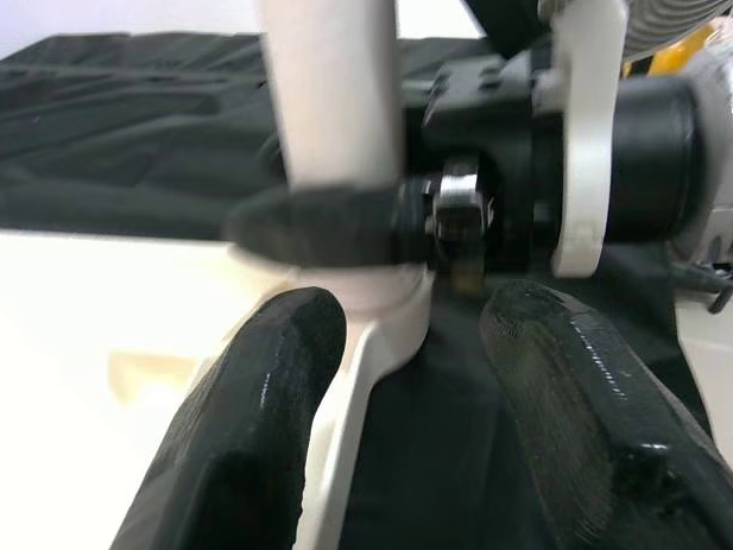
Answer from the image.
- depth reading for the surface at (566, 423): 6.5 centimeters
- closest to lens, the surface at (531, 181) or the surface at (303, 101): The surface at (531, 181)
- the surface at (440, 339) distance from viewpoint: 22.7 centimeters
